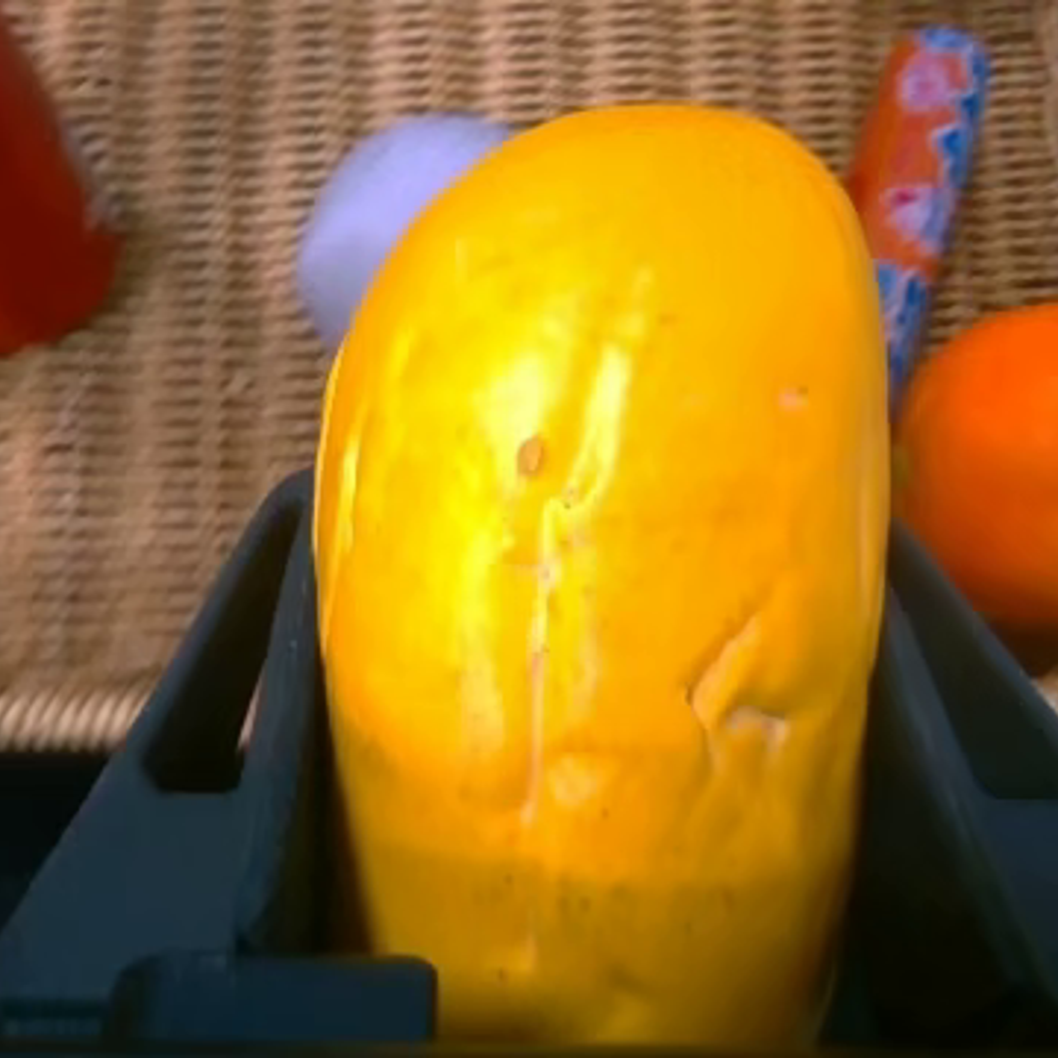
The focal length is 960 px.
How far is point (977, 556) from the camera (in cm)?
19.8
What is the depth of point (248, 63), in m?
0.252
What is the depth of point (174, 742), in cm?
8.9
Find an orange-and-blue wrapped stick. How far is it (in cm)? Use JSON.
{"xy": [921, 163], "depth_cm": 23.7}
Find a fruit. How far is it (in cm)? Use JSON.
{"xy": [589, 559], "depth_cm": 8.2}
